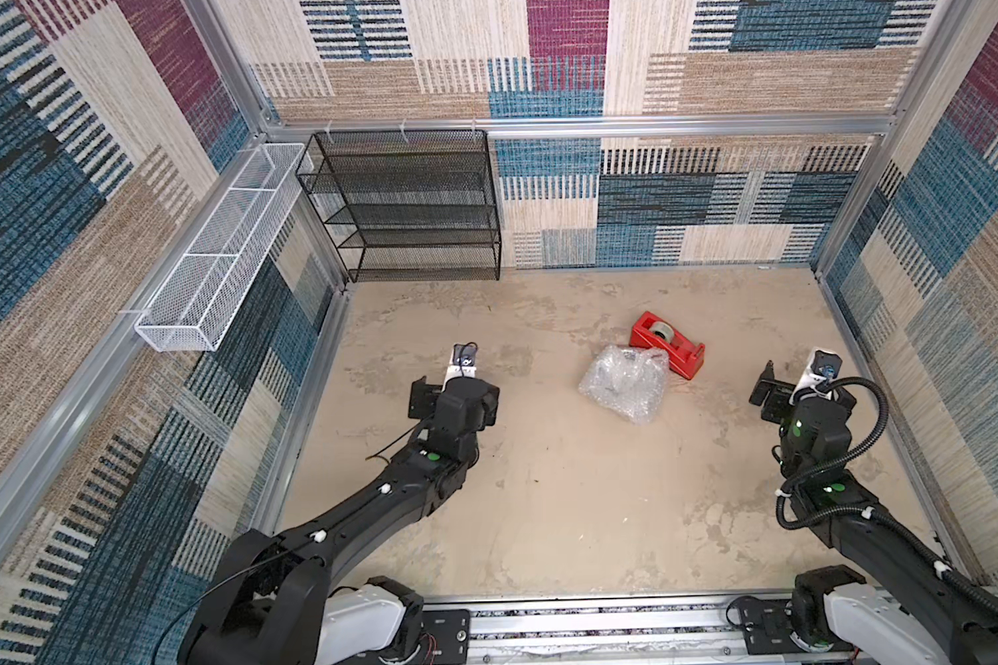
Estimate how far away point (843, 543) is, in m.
0.591
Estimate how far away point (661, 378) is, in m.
0.954
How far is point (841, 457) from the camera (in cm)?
63.4
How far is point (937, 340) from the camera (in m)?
0.894
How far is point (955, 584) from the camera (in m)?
0.476
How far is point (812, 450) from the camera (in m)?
0.640
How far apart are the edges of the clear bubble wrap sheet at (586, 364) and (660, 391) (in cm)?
15.2
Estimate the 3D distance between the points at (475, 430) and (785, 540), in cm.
55.8
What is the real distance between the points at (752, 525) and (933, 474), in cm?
36.4
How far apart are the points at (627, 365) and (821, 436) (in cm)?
42.2
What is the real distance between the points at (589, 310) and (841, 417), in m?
0.618
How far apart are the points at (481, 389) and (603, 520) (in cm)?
35.1
